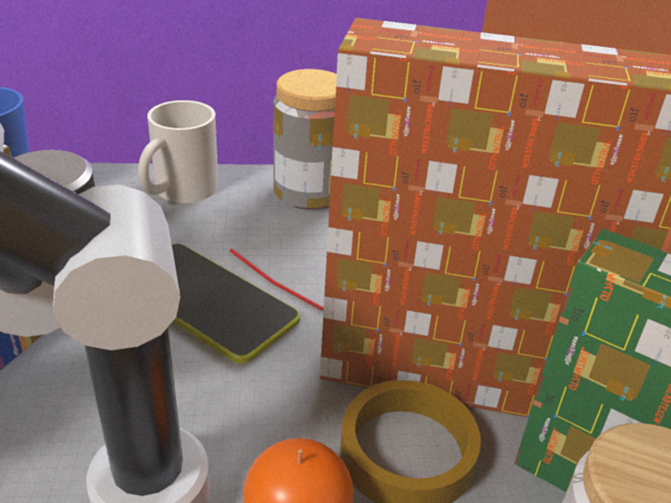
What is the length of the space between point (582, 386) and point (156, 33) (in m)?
0.77

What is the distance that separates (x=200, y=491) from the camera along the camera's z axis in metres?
0.44

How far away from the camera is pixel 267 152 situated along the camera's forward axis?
3.622ft

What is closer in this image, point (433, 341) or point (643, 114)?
point (643, 114)

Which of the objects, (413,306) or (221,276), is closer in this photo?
(413,306)

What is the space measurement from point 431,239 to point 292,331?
0.600ft

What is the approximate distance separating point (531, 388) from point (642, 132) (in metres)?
0.21

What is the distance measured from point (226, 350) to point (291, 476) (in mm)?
172

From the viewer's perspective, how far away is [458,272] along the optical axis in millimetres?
472

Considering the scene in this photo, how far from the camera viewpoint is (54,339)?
576 millimetres

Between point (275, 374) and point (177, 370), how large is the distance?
75 millimetres

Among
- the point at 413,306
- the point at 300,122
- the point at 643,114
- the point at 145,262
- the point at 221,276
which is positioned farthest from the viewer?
the point at 300,122

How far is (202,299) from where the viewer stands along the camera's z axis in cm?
61.1

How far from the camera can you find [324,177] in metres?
0.72

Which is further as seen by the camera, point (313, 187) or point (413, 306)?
point (313, 187)

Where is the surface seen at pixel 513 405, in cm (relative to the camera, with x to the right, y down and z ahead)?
(13.0, 11.3, 53.0)

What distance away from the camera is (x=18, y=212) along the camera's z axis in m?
0.30

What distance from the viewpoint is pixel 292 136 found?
2.281 feet

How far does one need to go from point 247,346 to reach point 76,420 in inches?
5.29

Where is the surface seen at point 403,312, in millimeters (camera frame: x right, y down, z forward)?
(47, 42, 500)

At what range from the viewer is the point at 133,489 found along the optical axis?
1.387 ft

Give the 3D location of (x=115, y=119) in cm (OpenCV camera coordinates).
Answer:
(-32.0, -19.2, 105.4)

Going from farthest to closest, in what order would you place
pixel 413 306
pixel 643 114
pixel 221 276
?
pixel 221 276, pixel 413 306, pixel 643 114
